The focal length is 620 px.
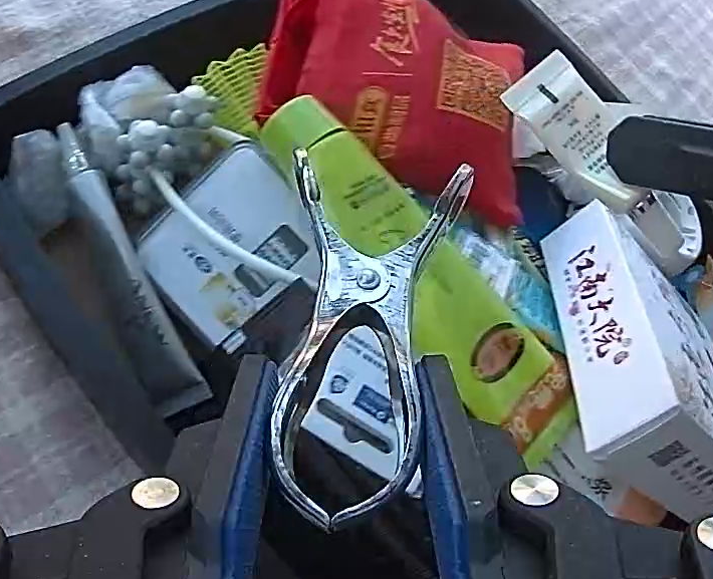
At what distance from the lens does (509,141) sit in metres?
0.24

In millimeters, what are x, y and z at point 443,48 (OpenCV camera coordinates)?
(35, -94, 229)

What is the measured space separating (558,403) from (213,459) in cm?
14.8

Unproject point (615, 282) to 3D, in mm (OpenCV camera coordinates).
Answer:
(95, -1, 215)

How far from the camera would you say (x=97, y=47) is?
216 mm

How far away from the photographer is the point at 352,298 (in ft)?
0.42

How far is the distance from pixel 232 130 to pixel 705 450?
21.1 cm

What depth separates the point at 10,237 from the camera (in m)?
0.18

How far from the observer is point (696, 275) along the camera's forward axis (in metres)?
0.31

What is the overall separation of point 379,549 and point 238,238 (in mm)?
120

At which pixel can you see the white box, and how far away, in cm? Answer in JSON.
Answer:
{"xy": [647, 345], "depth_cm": 18.6}

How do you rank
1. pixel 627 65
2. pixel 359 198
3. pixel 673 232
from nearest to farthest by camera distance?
pixel 359 198, pixel 673 232, pixel 627 65

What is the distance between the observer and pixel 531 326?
0.762ft

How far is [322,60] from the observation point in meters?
0.23

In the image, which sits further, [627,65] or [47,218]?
[627,65]

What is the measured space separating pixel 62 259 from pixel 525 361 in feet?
0.58

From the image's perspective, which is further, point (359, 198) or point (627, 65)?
point (627, 65)

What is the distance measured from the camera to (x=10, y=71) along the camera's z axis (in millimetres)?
245
